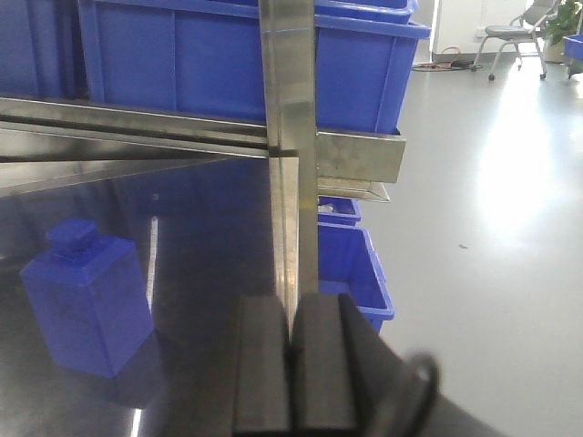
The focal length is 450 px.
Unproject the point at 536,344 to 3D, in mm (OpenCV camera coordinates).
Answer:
(679, 393, 1255)

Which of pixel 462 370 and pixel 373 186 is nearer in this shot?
pixel 373 186

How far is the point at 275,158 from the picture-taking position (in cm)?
58.0

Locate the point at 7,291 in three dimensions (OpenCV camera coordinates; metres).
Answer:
(-0.217, 0.068, 0.346)

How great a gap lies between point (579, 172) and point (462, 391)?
5.359ft

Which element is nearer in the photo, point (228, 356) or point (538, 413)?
point (228, 356)

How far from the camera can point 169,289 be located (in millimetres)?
343

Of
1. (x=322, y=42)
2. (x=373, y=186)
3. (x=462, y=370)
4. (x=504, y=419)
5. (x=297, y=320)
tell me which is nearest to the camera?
(x=297, y=320)

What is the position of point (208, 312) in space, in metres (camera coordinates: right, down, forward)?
(-0.059, 0.078, 0.320)

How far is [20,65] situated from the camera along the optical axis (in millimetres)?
636

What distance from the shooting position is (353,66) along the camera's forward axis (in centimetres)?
61.6

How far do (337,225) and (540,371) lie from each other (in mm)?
642

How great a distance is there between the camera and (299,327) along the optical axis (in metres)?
0.102

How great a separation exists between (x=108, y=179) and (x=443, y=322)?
43.90 inches

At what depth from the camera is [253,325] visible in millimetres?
99

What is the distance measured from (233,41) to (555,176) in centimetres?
213.5

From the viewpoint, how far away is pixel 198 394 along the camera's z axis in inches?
3.23

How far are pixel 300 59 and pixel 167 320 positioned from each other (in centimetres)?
35.5

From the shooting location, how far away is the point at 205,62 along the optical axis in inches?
24.35

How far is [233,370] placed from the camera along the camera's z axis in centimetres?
8.7

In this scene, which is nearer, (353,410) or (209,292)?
(353,410)

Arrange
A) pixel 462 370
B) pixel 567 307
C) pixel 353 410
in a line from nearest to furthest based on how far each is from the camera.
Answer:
pixel 353 410
pixel 462 370
pixel 567 307

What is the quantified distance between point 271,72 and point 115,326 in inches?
14.92
